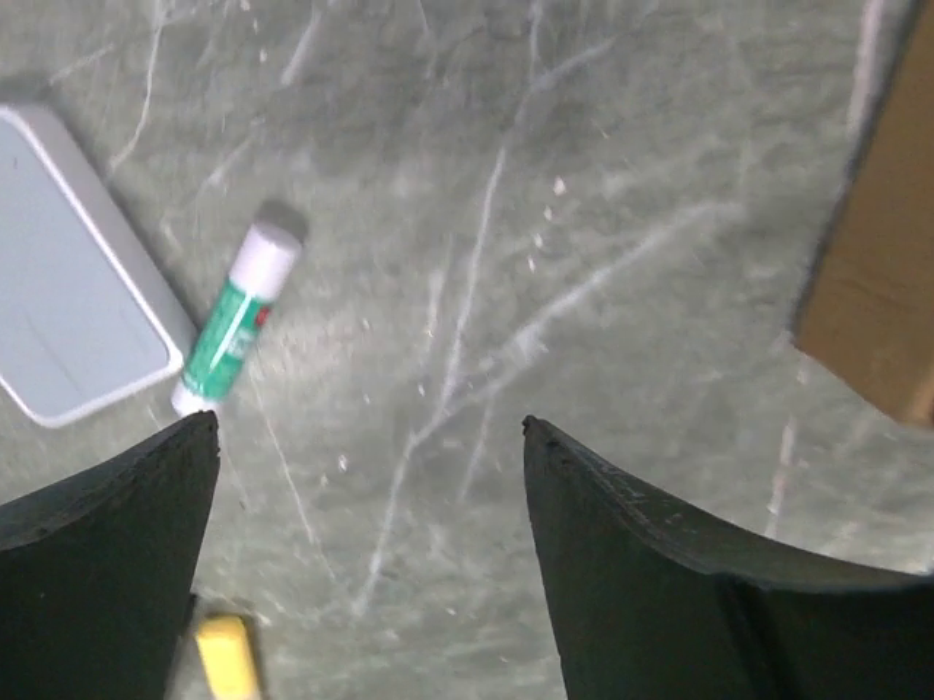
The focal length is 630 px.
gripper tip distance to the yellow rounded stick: 8.2 in
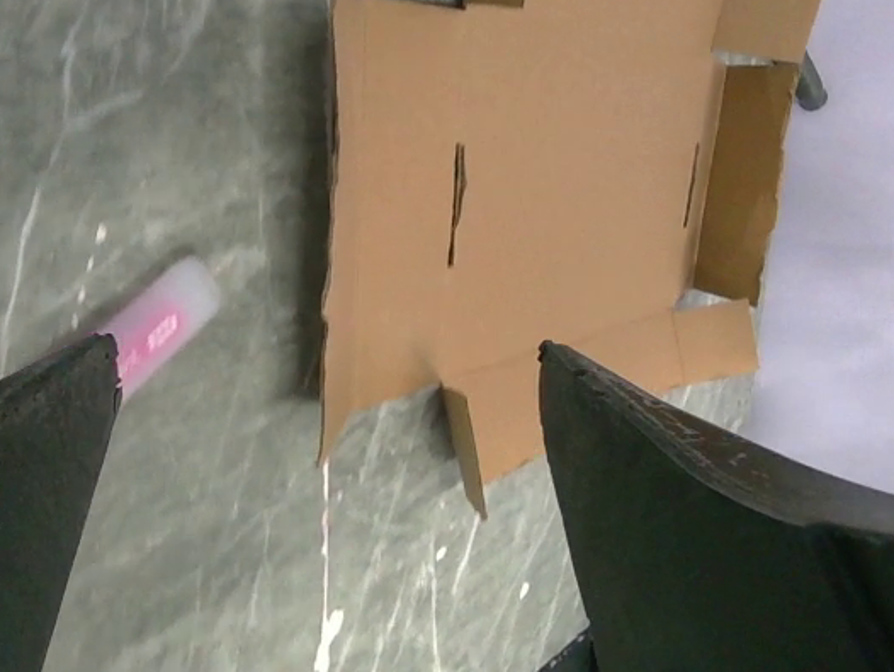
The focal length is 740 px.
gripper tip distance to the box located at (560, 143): 12.1 in
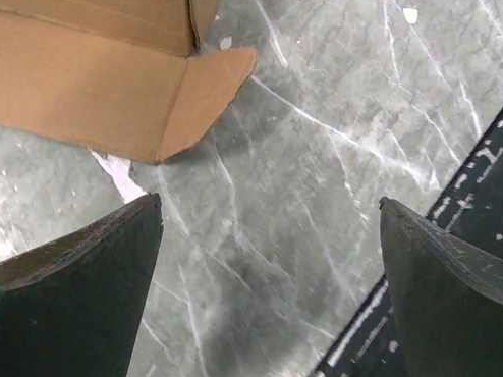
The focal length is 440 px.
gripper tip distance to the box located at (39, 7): 5.9 in
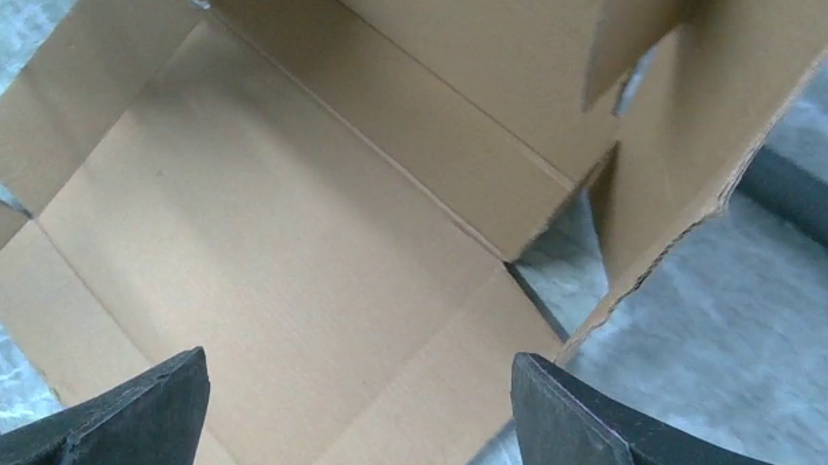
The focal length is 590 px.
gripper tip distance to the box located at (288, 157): 9.4 in
